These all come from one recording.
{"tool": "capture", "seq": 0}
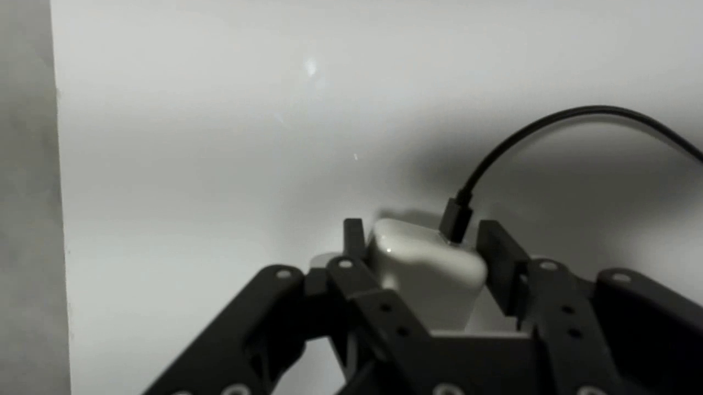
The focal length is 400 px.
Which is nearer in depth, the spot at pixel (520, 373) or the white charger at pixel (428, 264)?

The spot at pixel (520, 373).

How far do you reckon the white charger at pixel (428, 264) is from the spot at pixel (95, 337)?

~20.9 cm.

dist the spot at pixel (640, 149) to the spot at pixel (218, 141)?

~22.1 cm.

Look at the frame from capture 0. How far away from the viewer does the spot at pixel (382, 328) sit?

~8.8 cm.

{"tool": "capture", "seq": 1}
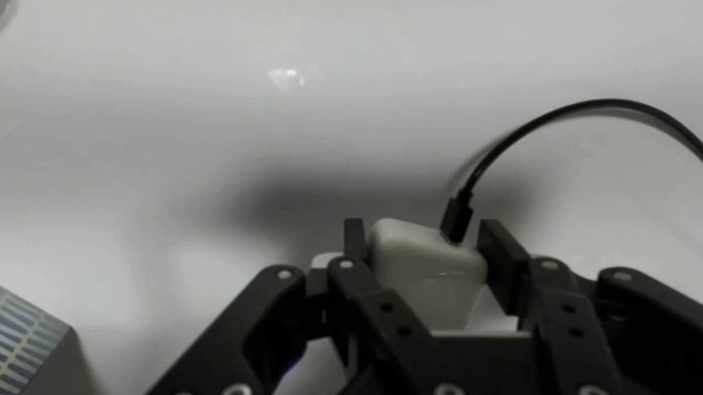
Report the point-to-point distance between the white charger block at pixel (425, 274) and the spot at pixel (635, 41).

~13.9 cm.

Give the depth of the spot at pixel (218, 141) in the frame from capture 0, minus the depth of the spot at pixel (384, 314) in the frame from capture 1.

10.6 cm.

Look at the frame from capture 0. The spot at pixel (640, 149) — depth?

~21.6 cm.

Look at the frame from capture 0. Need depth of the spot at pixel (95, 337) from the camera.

~23.8 cm.

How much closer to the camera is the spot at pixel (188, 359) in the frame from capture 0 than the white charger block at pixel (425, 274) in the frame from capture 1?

7.4 cm.

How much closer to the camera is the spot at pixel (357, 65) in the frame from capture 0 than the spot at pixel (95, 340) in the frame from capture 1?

4.9 cm.

